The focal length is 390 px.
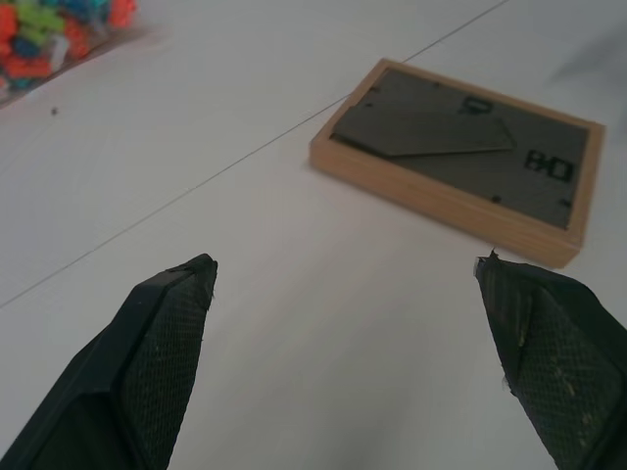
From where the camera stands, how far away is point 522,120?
278 mm

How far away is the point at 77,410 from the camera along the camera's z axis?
5.5 centimetres

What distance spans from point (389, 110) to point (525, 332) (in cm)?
22.9

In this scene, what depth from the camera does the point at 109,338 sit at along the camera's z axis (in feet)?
0.208

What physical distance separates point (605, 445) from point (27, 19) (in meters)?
0.433

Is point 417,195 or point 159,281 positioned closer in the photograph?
point 159,281

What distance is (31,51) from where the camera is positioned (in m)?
0.326

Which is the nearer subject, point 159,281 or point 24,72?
point 159,281

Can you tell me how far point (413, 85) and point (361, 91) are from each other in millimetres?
42

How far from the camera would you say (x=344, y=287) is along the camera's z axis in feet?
0.764

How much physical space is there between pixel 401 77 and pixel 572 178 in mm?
144

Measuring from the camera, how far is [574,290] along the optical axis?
7.2 cm

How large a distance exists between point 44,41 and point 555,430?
0.429 metres

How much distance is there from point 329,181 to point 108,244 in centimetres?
15.9

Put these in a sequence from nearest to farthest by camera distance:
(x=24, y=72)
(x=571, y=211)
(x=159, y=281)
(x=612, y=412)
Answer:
(x=612, y=412) → (x=159, y=281) → (x=571, y=211) → (x=24, y=72)

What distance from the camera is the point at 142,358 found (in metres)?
0.063

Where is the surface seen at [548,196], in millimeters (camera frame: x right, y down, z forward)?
(147, -25, 239)

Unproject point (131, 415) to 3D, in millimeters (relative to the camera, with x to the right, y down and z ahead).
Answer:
(-28, 28, 59)

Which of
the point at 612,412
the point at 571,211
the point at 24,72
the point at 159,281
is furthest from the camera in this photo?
the point at 24,72

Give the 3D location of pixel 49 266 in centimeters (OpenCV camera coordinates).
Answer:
(-17.3, 2.0, 25.0)

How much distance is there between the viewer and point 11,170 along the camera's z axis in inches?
11.70

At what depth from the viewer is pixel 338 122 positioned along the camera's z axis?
26.7cm

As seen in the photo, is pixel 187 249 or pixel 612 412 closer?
pixel 612 412
